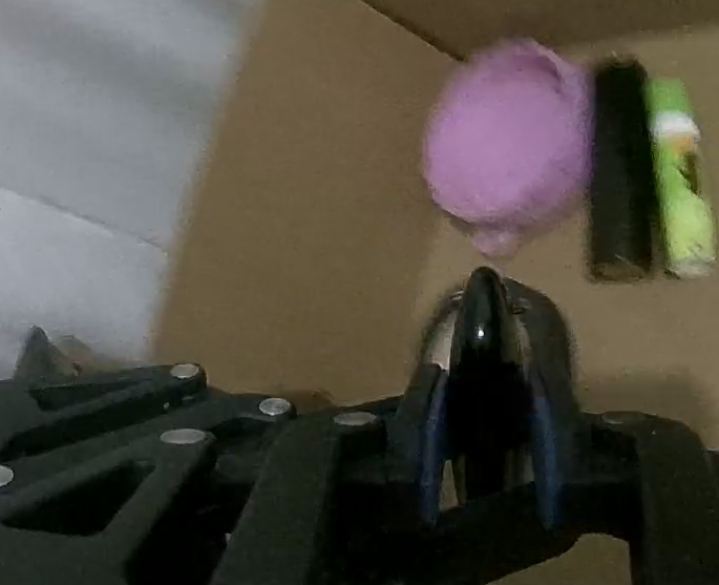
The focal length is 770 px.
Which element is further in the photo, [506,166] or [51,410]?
[506,166]

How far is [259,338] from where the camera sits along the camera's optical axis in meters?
0.295

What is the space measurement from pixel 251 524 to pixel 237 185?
0.727ft

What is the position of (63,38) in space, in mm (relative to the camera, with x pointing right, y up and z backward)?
(-453, 362, -1075)

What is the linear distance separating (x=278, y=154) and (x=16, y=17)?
93.3 centimetres

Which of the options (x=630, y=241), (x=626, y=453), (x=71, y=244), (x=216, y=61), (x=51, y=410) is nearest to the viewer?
(x=626, y=453)

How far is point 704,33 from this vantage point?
25.0cm

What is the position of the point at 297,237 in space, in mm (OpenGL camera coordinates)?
(-24, 21, -303)

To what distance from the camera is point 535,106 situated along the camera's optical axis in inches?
11.79

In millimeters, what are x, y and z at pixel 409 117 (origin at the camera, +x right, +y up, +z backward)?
(21, 74, -329)

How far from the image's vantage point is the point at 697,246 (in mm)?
229

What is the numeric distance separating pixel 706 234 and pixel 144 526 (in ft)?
0.676

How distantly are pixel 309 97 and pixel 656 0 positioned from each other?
13.6cm

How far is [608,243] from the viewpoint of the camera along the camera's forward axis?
0.248 metres

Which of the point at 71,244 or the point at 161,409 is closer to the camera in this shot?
the point at 161,409

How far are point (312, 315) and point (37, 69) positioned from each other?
0.939 metres

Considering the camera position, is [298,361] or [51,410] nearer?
[51,410]

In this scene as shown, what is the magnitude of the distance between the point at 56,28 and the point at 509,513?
1140 millimetres

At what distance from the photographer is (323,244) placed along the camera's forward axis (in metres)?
0.310

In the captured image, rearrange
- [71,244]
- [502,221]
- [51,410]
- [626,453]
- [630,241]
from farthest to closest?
[71,244] > [502,221] > [630,241] > [51,410] > [626,453]

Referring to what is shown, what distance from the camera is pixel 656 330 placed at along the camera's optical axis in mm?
246

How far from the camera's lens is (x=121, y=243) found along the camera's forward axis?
110.6 cm

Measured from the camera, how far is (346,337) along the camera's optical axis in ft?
1.050
